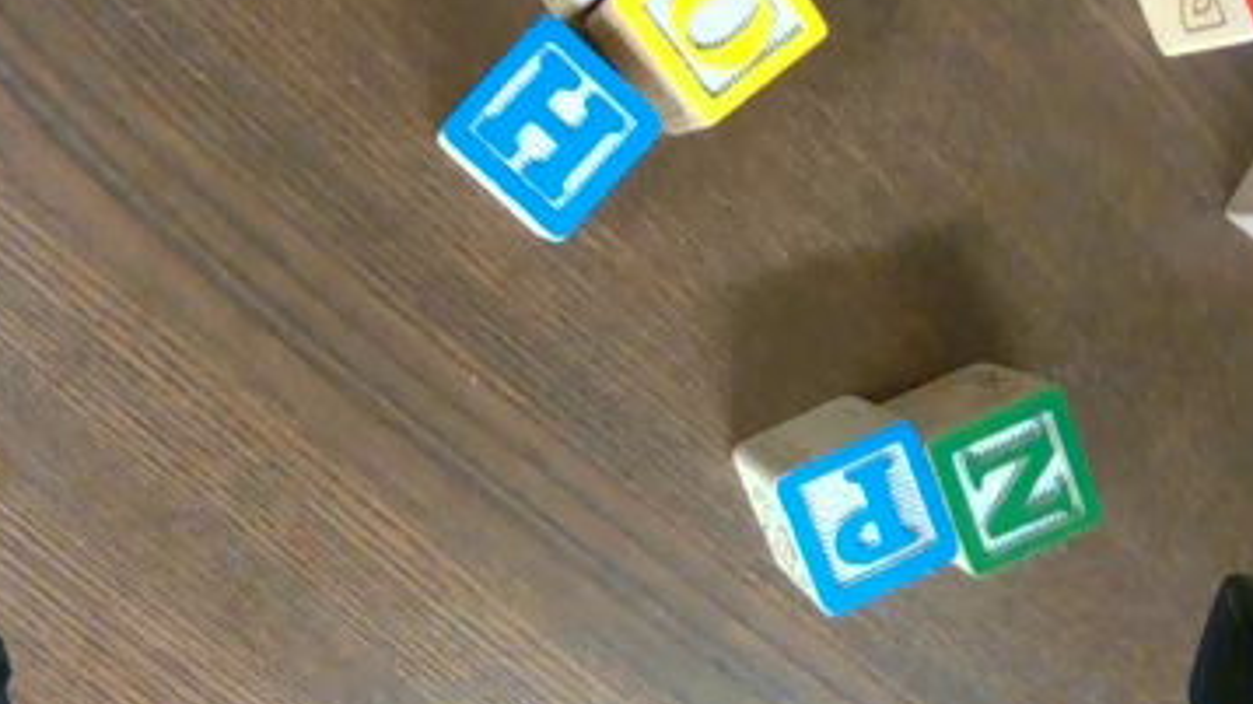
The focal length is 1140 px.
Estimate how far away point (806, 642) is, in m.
0.248
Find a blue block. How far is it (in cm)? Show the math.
Position in the image: (862, 499)
Endpoints: (844, 450), (895, 588)
Apparent span = sqrt((895 - 844)^2 + (588 - 450)^2) = 147 px
Actual span ≈ 2.9 cm
Depth = focal length * actual span / apparent span = 1140 * 2.9 / 147 = 22.5 cm
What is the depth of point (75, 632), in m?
0.228
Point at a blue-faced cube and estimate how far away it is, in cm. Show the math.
Position in the image: (551, 131)
Endpoints: (493, 195), (609, 68)
Apparent span = sqrt((609 - 493)^2 + (195 - 68)^2) = 172 px
Actual span ≈ 3.1 cm
Depth = focal length * actual span / apparent span = 1140 * 3.1 / 172 = 20.5 cm
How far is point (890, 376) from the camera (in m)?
0.248
